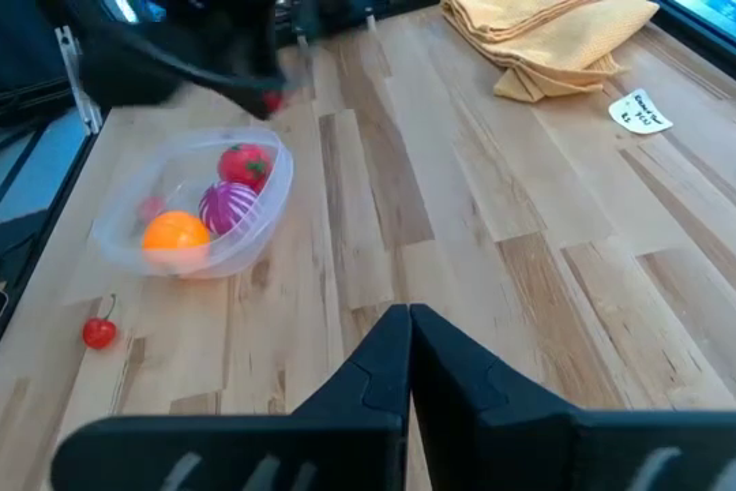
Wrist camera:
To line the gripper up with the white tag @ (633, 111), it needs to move two hundred forty-three millimetres right.
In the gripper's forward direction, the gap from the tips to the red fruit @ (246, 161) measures three hundred twenty-six millimetres.
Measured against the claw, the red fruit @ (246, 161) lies left.
